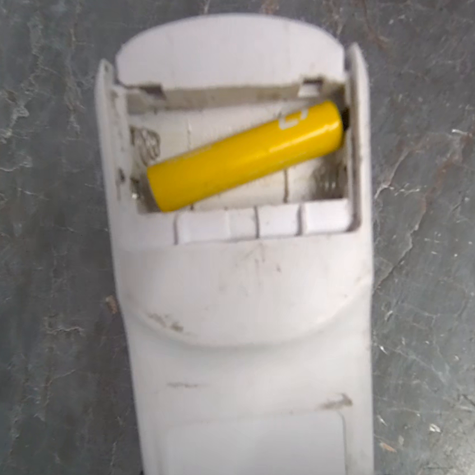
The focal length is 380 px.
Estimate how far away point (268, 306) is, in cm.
7.8
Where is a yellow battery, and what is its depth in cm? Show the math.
Position in the image: (305, 135)
Opposite edges: (150, 192), (342, 121)
Span in the image = √((342 − 150)² + (192 − 121)²) = 205 px
Real span ≈ 4.2 cm
Depth = focal length × real span ÷ span in the image = 380 × 4.2 ÷ 205 = 7.8 cm
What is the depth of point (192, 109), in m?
0.08
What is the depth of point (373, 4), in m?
0.17
